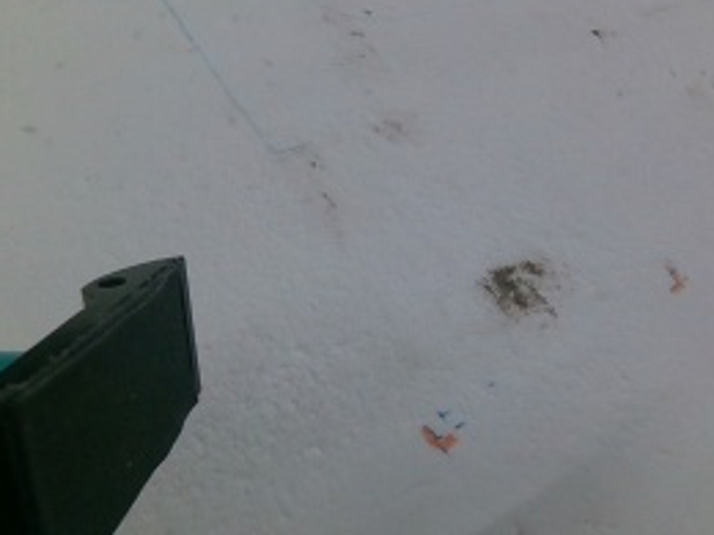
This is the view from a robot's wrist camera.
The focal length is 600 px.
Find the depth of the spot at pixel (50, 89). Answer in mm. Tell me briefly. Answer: From the viewpoint of this photo, the spot at pixel (50, 89) is 202 millimetres away.
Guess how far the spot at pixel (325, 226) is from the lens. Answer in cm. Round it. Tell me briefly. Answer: The range from the camera to the spot at pixel (325, 226) is 18 centimetres.
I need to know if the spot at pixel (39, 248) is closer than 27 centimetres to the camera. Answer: yep
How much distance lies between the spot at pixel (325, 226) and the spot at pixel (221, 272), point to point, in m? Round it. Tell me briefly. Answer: The distance from the spot at pixel (325, 226) to the spot at pixel (221, 272) is 0.03 metres.
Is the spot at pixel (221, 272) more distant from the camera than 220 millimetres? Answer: nope
